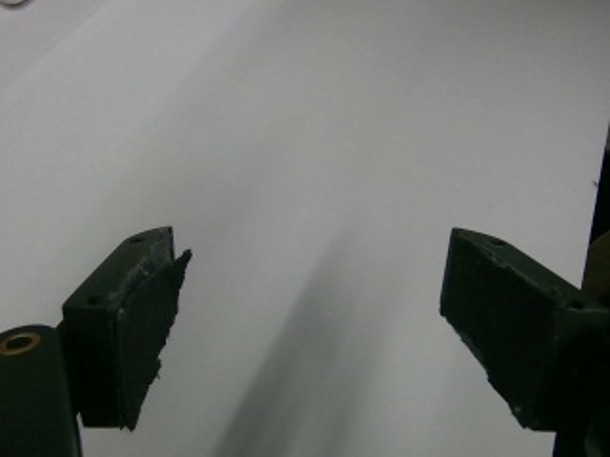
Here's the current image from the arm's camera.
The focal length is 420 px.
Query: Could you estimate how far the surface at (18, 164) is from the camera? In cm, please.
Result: About 18.2 cm.
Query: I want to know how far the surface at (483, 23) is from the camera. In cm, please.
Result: About 25.7 cm.
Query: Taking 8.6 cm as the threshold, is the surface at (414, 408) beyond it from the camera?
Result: Yes.
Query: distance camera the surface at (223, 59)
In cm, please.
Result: About 22.3 cm.
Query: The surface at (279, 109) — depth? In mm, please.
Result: About 212 mm.
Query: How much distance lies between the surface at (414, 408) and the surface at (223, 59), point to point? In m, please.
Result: About 0.192 m.
